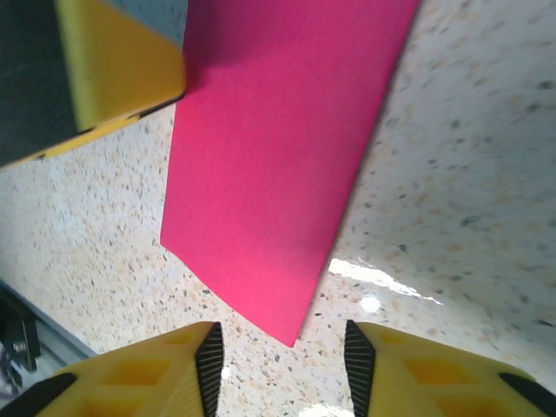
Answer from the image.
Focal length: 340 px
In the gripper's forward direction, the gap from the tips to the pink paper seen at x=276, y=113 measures 2.4 inches.
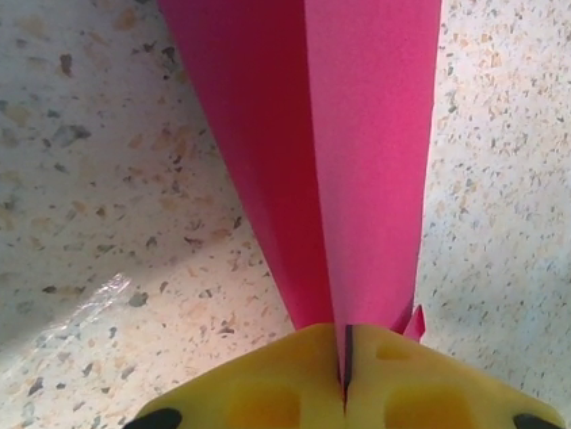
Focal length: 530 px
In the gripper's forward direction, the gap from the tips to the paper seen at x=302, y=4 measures 1.7 inches.
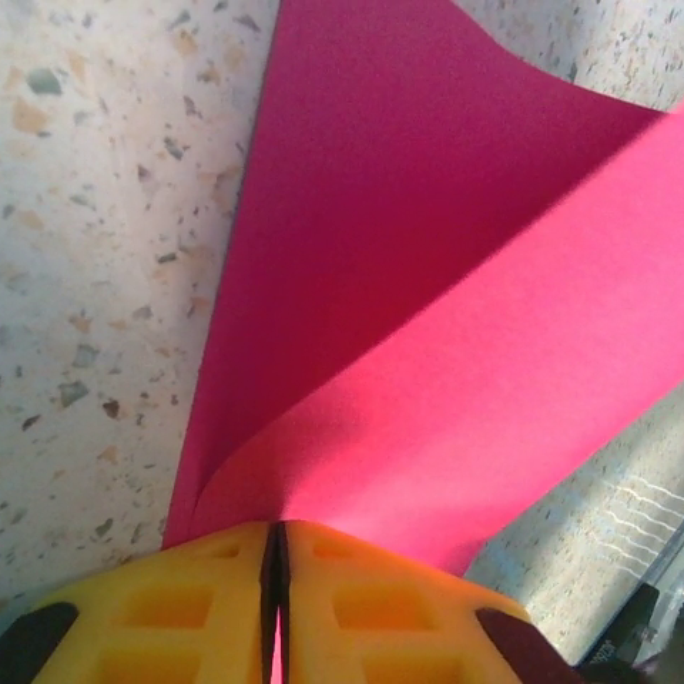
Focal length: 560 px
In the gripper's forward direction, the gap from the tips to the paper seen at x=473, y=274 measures 1.4 inches.
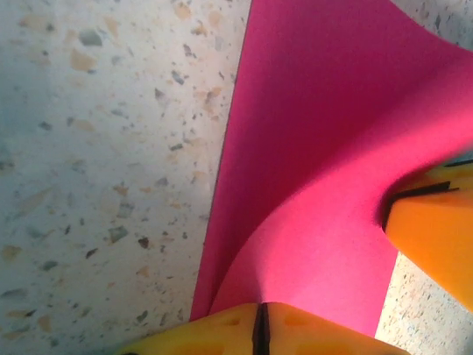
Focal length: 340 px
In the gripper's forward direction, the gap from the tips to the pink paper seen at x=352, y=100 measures 1.1 inches.
